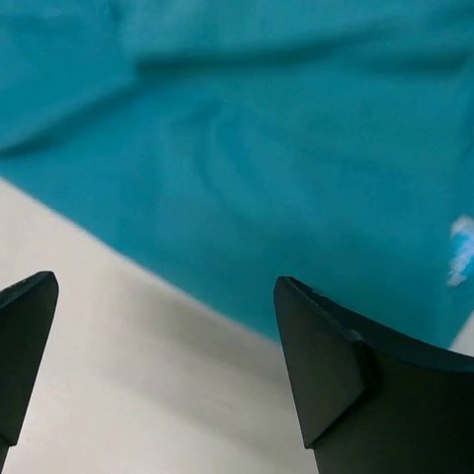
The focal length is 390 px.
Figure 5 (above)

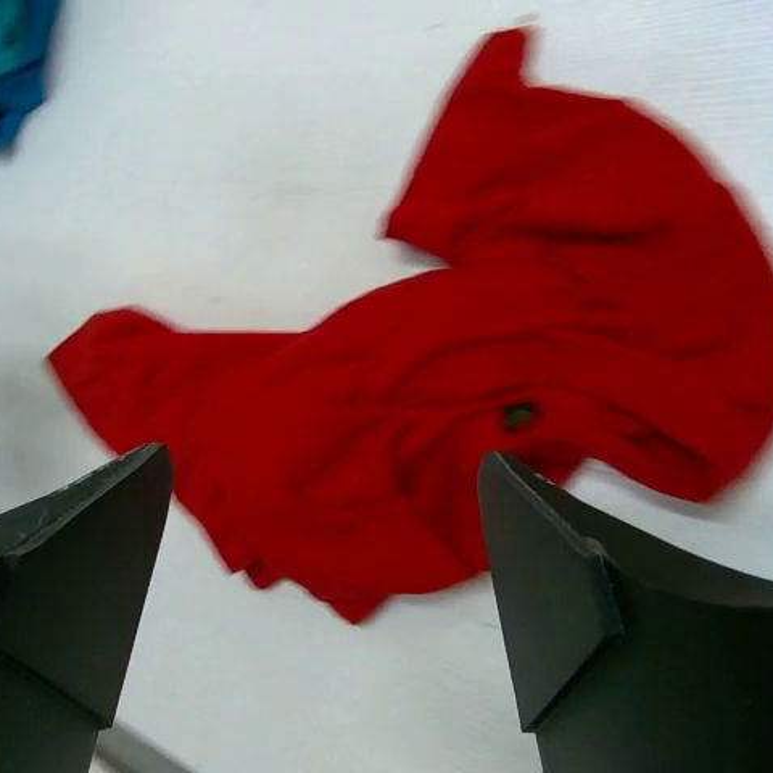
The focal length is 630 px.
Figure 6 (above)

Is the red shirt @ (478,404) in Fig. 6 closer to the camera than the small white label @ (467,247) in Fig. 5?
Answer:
No
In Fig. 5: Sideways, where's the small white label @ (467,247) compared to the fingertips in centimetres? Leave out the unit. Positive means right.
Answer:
13.4
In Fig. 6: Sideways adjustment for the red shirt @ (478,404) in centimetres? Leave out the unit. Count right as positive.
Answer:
6.9
